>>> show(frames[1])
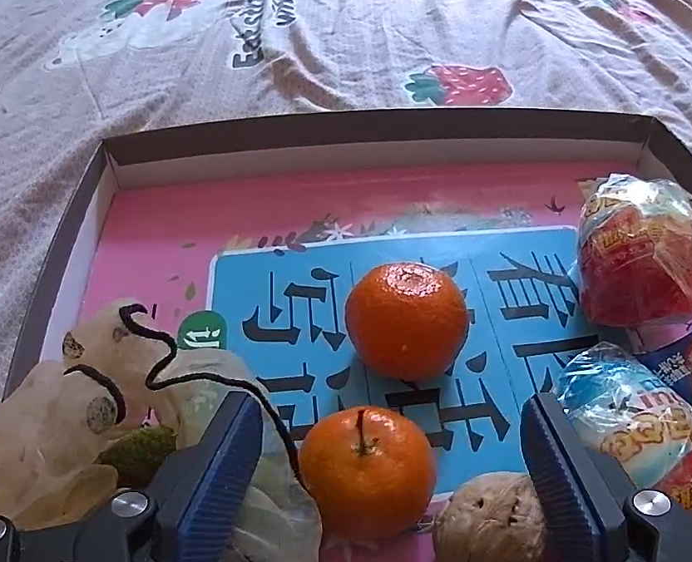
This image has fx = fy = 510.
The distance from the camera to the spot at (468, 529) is 118 mm.
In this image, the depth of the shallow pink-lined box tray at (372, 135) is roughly 243 mm.
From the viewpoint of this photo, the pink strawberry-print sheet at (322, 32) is 349 mm away.
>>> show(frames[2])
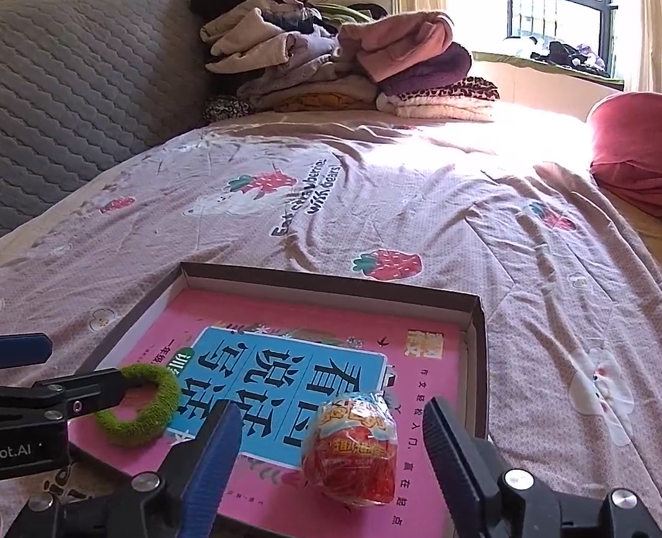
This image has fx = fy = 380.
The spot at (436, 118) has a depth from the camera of 1039 mm.
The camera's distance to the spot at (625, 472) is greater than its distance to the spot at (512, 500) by 108 mm.
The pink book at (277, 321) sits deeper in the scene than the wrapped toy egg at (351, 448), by 160 mm.
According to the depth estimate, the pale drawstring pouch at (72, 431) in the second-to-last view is 100 mm from the camera.
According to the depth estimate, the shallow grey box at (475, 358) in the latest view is 267 mm from the camera.
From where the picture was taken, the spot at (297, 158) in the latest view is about 690 mm away.
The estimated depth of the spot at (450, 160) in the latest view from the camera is 649 mm.
